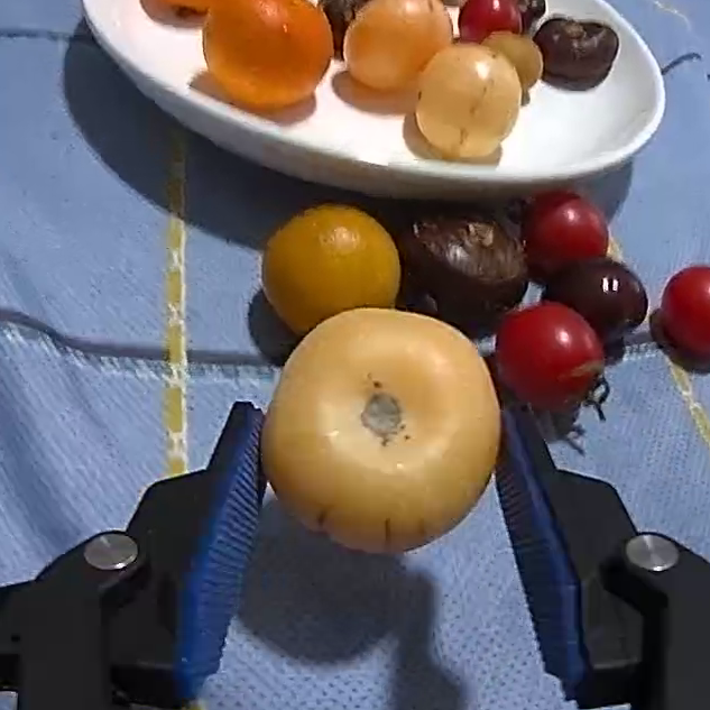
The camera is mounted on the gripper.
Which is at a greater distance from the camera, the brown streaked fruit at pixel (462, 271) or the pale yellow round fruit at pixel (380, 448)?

The brown streaked fruit

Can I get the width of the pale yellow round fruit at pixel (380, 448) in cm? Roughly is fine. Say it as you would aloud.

Four centimetres

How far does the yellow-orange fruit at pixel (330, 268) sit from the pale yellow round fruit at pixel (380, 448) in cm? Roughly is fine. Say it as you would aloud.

Seven centimetres

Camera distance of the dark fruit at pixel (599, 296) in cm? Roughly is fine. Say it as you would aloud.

Twenty centimetres

